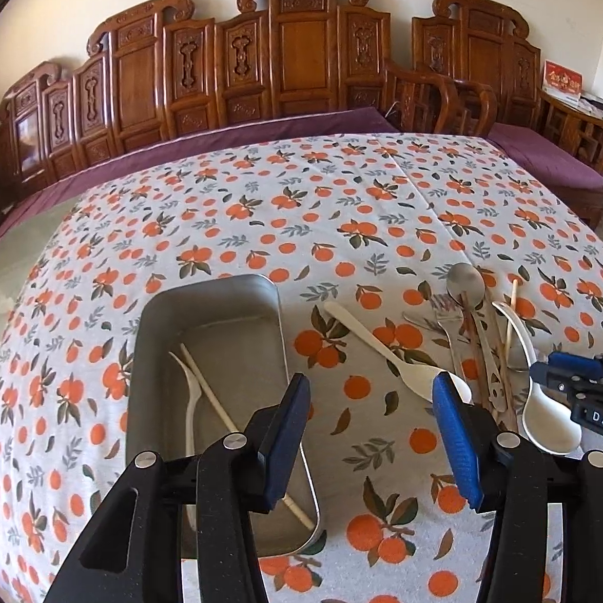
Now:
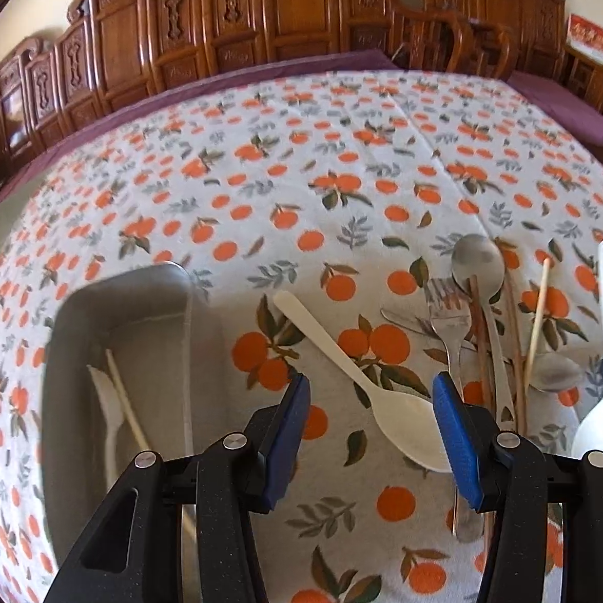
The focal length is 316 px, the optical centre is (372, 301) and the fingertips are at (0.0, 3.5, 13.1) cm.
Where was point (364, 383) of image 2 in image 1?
[394, 360]
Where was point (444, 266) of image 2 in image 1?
[441, 286]
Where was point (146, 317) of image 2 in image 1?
[217, 320]
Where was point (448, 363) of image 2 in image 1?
[450, 346]
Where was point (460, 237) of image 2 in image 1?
[451, 266]
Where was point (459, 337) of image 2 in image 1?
[456, 328]
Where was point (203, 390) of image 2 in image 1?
[281, 368]
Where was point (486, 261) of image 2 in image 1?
[471, 280]
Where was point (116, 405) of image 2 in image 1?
[195, 384]
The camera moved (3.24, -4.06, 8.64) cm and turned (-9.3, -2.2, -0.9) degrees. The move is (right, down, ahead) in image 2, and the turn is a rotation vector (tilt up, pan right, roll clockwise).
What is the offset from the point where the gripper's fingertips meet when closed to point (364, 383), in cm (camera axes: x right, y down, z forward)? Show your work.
Match in image 1: (394, 360)
Lens distortion: small
With the camera's turn undone = (394, 360) rotated by (9.3, 2.2, 0.9) degrees = (405, 309)
Disparity in y = 309 - 383 = -74 px
Pixels from centre = 309 - 301 = 8 px
Depth = (focal length * move down - pixels from centre * move ahead) / disparity = (316 * (-4.06) - 8 * 8.64) / (-74) = (-1282.96 - 69.12) / (-74) = -1352.08 / (-74) = 18.3 cm
Right of the camera = (x - centre x) * depth / focal length = (364 - 372) * 18.3 / 316 = -0.5 cm
Down from the camera = (y - centre y) * depth / focal length = (383 - 301) * 18.3 / 316 = 4.7 cm
Offset = (right, down, depth) - fingertips = (-0.5, 4.7, 18.3) - (0.0, 3.5, 13.1) = (-0.5, 1.2, 5.2) cm
Between the fingers? no
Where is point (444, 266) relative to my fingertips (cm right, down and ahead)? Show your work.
Match in image 1: (441, 286)
Lens distortion: small
With the camera's turn undone = (441, 286) rotated by (9.3, 2.2, 0.9) degrees = (456, 235)
Disparity in y = 235 - 266 = -31 px
Pixels from centre = 235 - 301 = -66 px
Depth = (focal length * move down - pixels from centre * move ahead) / disparity = (316 * (-4.06) - (-66) * 8.64) / (-31) = (-1282.96 - (-570.24)) / (-31) = -712.72 / (-31) = 23.0 cm
Right of the camera = (x - centre x) * depth / focal length = (444 - 372) * 23.0 / 316 = 5.2 cm
Down from the camera = (y - centre y) * depth / focal length = (266 - 301) * 23.0 / 316 = -2.5 cm
Offset = (right, down, depth) - fingertips = (5.2, -2.5, 23.0) - (0.0, 3.5, 13.1) = (5.2, -6.0, 9.9) cm
Between the fingers? no
